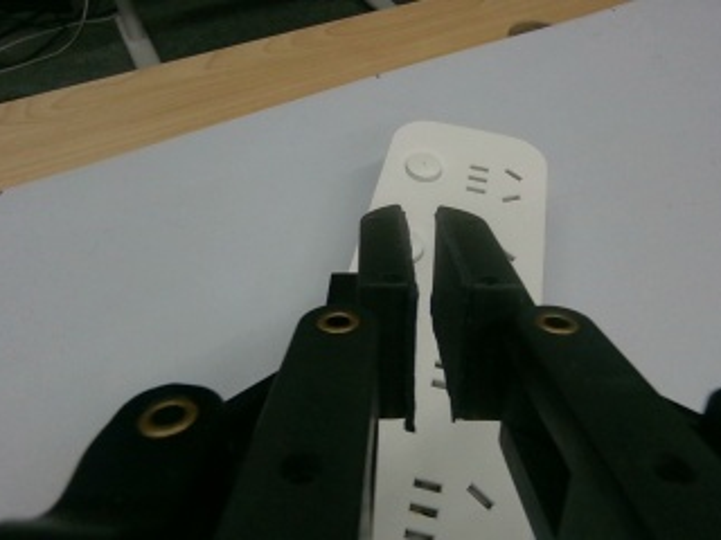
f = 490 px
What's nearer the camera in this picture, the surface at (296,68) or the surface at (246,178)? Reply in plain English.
Going with the surface at (246,178).
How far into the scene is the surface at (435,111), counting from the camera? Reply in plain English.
Its depth is about 27.3 centimetres.
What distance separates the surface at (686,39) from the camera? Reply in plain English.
32.9 centimetres.
